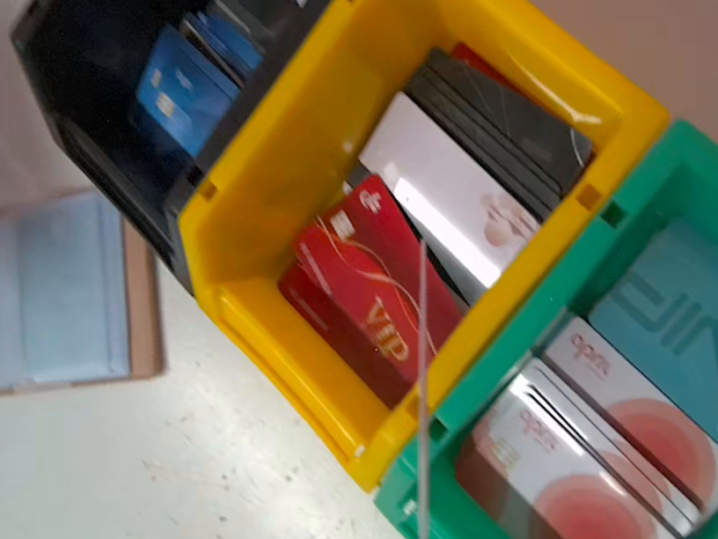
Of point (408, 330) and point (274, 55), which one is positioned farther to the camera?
point (408, 330)

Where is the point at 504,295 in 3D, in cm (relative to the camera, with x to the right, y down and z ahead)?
(4.9, 0.8, 19.4)

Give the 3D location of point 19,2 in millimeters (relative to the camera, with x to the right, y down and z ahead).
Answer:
(-205, -153, 399)

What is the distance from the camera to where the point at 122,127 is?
0.344m

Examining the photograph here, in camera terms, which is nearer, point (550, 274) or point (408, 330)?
point (550, 274)

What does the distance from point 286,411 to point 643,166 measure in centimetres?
20.8

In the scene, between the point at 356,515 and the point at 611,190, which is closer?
the point at 611,190

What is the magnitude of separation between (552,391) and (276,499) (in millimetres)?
155

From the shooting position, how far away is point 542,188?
24.5cm

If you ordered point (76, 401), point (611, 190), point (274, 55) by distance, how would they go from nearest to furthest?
1. point (611, 190)
2. point (274, 55)
3. point (76, 401)

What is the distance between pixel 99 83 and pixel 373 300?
0.176 m

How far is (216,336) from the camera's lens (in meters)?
0.330

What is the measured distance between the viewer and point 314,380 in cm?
25.7

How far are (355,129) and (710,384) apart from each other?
0.181 m

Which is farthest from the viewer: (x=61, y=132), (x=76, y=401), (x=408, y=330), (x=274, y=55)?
(x=76, y=401)

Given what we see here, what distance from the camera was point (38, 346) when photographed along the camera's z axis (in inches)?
14.10

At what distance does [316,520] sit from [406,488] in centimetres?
10.5

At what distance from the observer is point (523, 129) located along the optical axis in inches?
9.90

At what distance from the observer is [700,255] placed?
21.7cm

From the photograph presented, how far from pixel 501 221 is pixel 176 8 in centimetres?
20.0

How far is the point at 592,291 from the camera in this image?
23.4 centimetres

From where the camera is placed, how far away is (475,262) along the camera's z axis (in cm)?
26.1

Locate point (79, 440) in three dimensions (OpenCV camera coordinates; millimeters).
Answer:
(-159, 94, 361)
